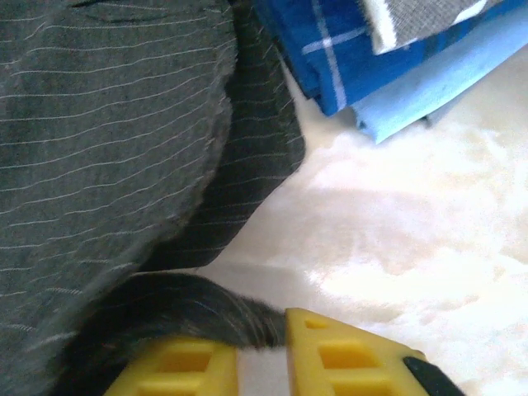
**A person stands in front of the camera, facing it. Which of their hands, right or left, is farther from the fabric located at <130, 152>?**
Left.

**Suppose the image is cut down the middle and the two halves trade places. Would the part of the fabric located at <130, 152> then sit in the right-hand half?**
Yes.

